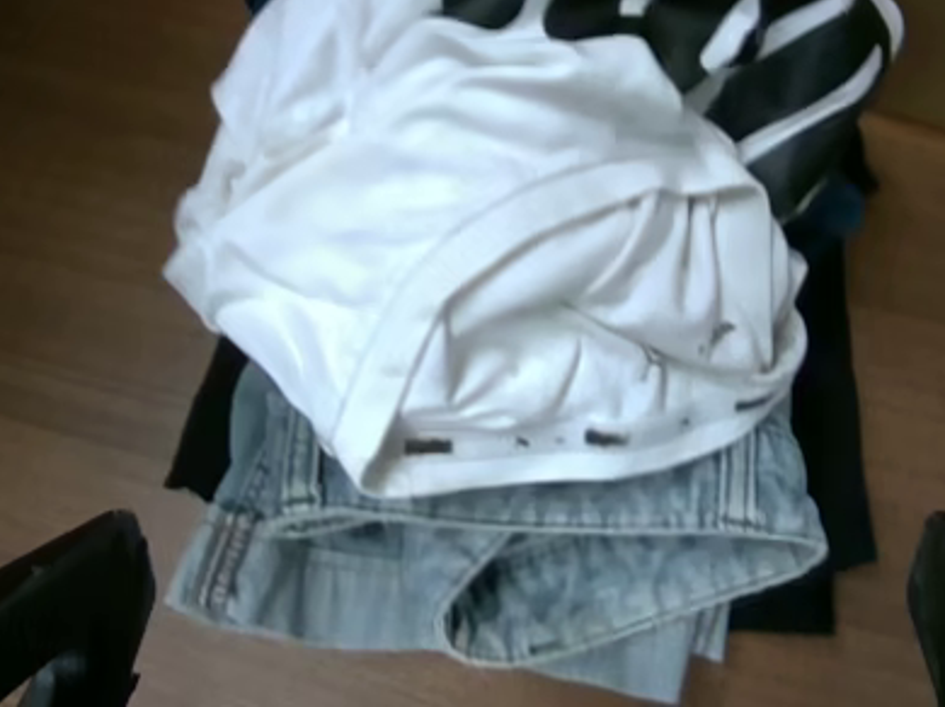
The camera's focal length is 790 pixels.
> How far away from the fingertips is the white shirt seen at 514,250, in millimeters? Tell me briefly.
About 136 millimeters from the white shirt seen at 514,250.
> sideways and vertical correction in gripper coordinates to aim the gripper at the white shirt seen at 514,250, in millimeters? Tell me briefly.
You'd move 6 millimeters left and 21 millimeters down.
